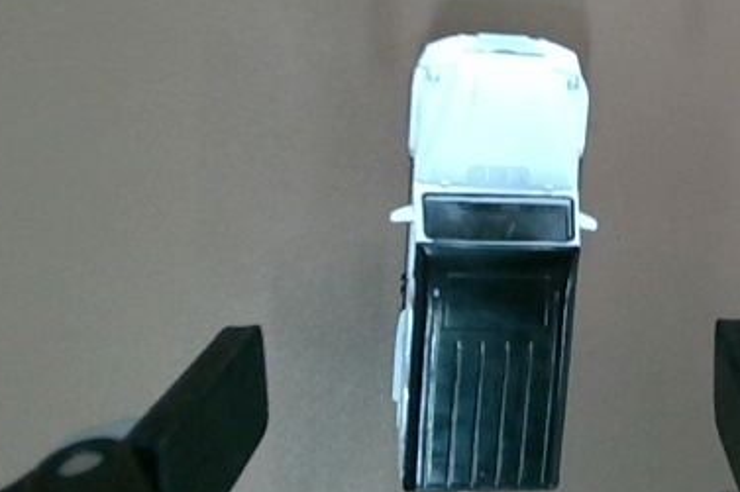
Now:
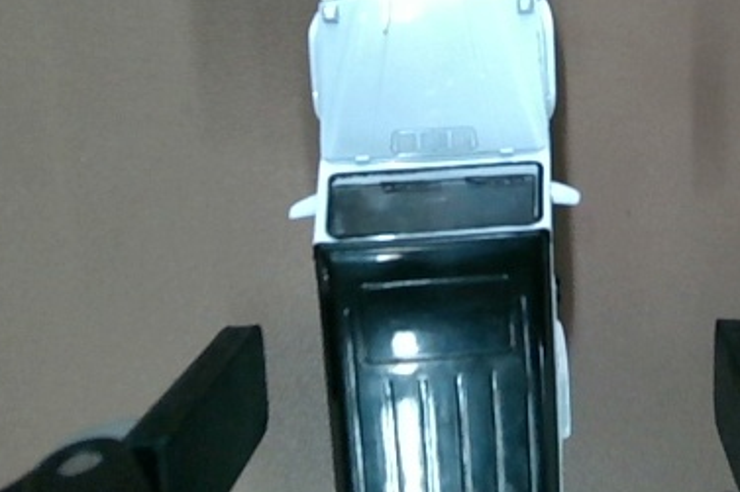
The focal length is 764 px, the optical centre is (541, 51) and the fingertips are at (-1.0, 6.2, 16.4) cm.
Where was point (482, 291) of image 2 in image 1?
[529, 285]
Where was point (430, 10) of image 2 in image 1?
[505, 81]
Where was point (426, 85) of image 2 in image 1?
[497, 135]
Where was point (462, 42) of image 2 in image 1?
[525, 106]
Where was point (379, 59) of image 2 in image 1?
[466, 114]
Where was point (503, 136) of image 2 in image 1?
[547, 176]
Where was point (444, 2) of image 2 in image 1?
[515, 76]
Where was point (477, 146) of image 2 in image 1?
[529, 181]
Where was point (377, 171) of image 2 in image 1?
[456, 193]
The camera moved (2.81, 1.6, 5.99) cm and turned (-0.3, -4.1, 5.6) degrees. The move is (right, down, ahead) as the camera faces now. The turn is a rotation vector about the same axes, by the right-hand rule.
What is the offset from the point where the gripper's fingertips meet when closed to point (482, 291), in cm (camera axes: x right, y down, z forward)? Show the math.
Same point in image 1: (529, 285)
Lens distortion: small
With the camera's turn undone = (529, 285) rotated by (0.3, 4.1, -5.6) degrees = (606, 279)
Shift in x = 606 - 482 = 124 px
Pixels from centre = 606 - 541 = 65 px
Depth = (focal length * move right - pixels from centre * move ahead) / shift = (764 * 2.81 - 65 * 5.99) / 124 = (2146.84 - 389.35) / 124 = 1757.49 / 124 = 14.2 cm
Right of the camera = (x - centre x) * depth / focal length = (482 - 541) * 14.2 / 764 = -1.1 cm
Down from the camera = (y - centre y) * depth / focal length = (291 - 51) * 14.2 / 764 = 4.5 cm
Offset = (right, down, depth) - fingertips = (-1.1, 4.5, 14.2) - (-1.0, 6.2, 16.4) = (-0.1, -1.7, -2.2) cm
Would closing now pinch that exact spot? no
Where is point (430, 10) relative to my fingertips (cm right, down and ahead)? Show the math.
Same point in image 1: (505, 81)
Lens distortion: small
With the camera's turn undone = (505, 81) rotated by (0.3, 4.1, -5.6) degrees = (563, 78)
Shift in x = 563 - 430 = 133 px
Pixels from centre = 563 - 541 = 22 px
Depth = (focal length * move right - pixels from centre * move ahead) / shift = (764 * 2.81 - 22 * 5.99) / 133 = (2146.84 - 131.78) / 133 = 2015.06 / 133 = 15.2 cm
Right of the camera = (x - centre x) * depth / focal length = (430 - 541) * 15.2 / 764 = -2.2 cm
Down from the camera = (y - centre y) * depth / focal length = (10 - 51) * 15.2 / 764 = -0.8 cm
Offset = (right, down, depth) - fingertips = (-2.2, -0.8, 15.2) - (-1.0, 6.2, 16.4) = (-1.2, -7.0, -1.2) cm
Would closing now pinch that exact spot? no
